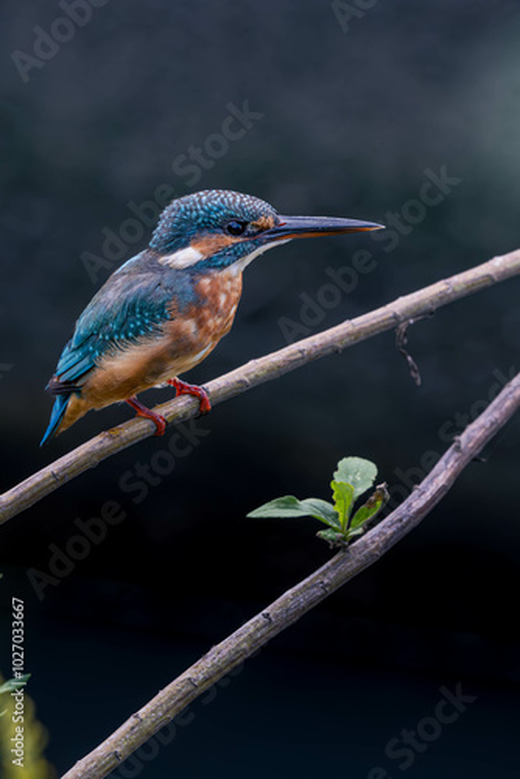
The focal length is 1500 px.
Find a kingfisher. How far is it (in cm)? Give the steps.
Location: (172, 303)
Edge pixels: (44, 437), (271, 206)
Span in pixels = √((271 - 44)² + (437 - 206)²) = 324 px
Real span ≈ 10.5 cm
Depth = focal length · real span / span in pixels = 1500 · 10.5 / 324 = 48.6 cm
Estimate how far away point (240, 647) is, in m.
0.463
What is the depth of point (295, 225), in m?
0.476
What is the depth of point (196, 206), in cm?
47.1
